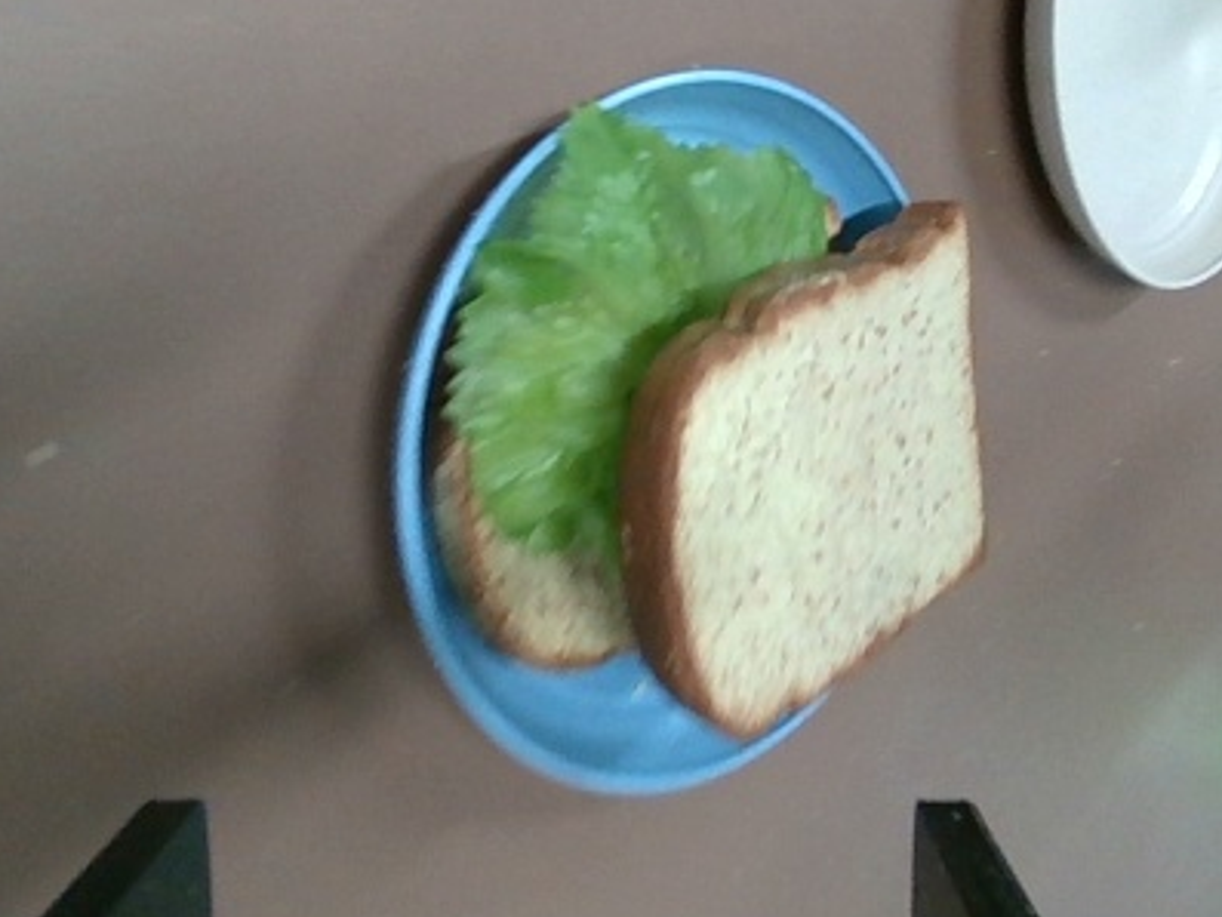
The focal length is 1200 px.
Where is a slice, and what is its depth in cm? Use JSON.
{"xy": [804, 512], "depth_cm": 30.6}
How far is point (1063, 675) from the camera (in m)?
0.519
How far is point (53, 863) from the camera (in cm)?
25.7
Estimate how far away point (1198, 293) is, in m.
0.558
